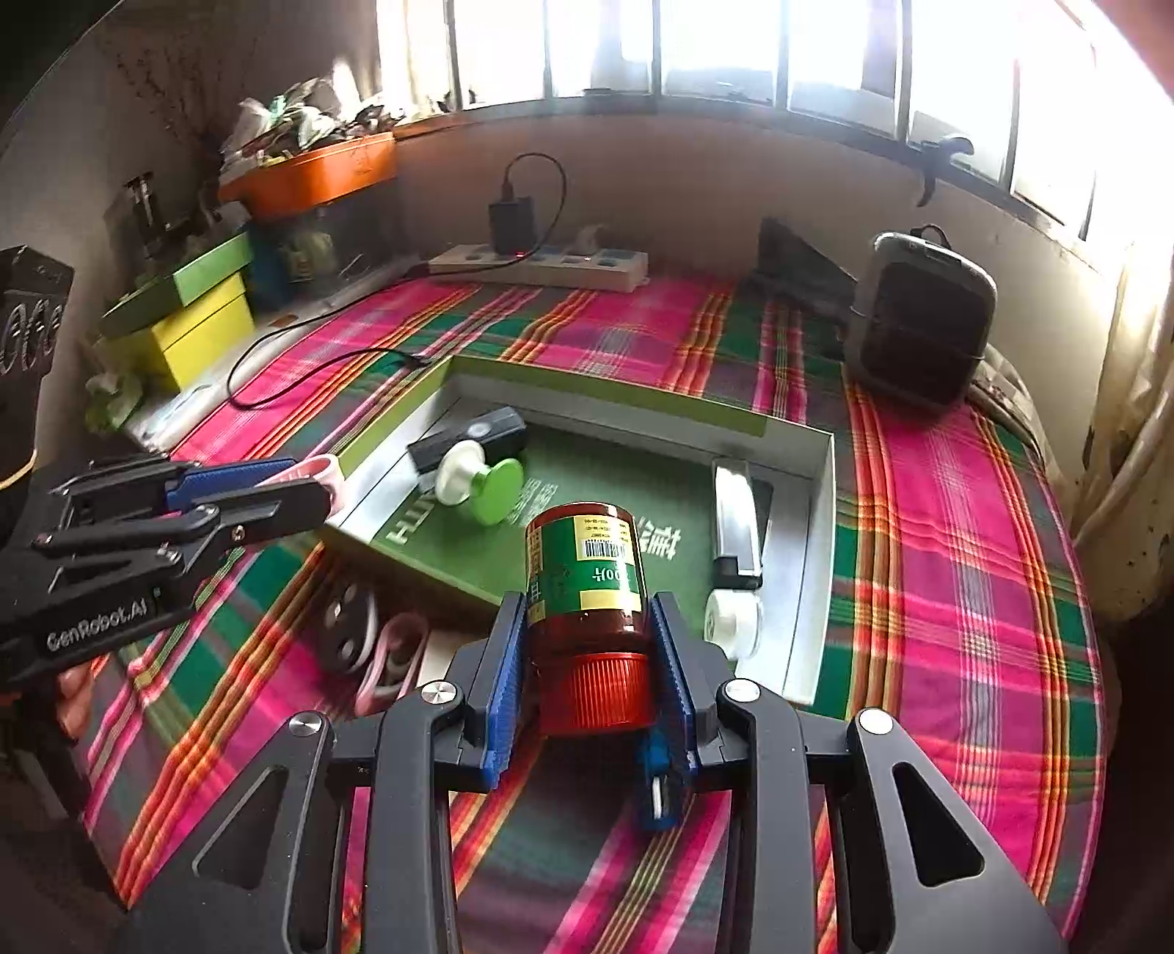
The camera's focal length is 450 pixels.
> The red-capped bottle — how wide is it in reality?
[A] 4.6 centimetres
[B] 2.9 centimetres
[B]
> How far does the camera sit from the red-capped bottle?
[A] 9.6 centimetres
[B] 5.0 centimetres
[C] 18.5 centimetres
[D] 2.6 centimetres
[A]
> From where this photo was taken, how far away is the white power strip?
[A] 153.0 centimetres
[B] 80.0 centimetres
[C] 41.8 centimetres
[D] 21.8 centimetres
[C]
